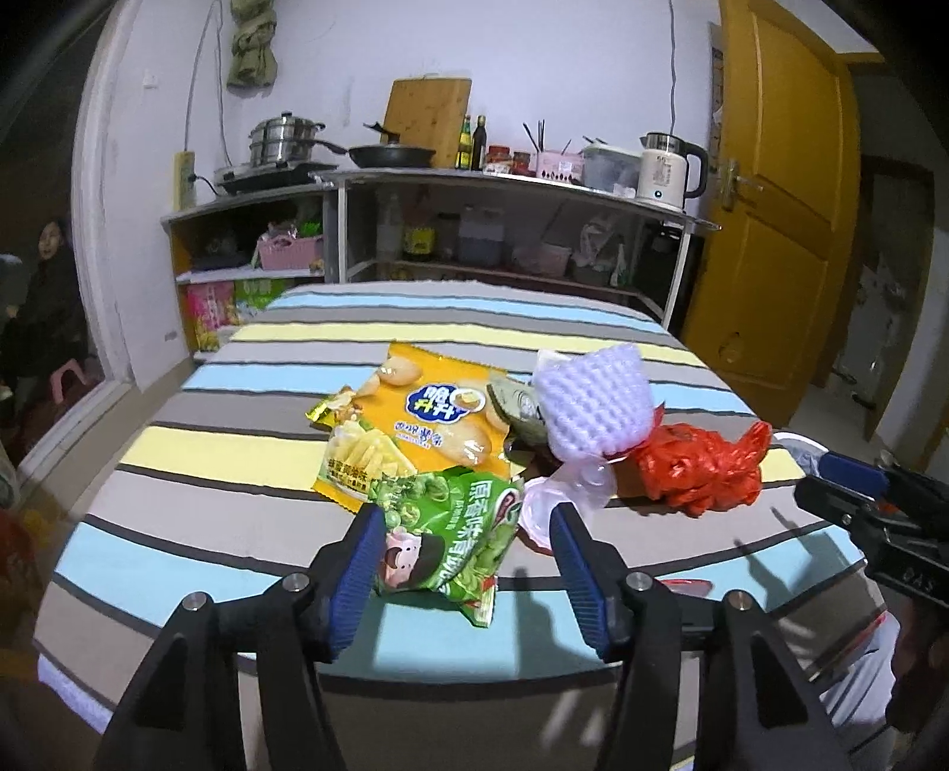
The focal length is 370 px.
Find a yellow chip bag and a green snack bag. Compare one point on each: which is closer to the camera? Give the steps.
Yellow chip bag: pixel (423, 413), depth ≈ 20.7 cm
Green snack bag: pixel (449, 528), depth ≈ 13.7 cm
Comparison: 13.7 < 20.7
Answer: green snack bag
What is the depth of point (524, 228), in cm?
126.3
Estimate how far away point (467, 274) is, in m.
1.27
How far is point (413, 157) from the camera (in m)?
0.91
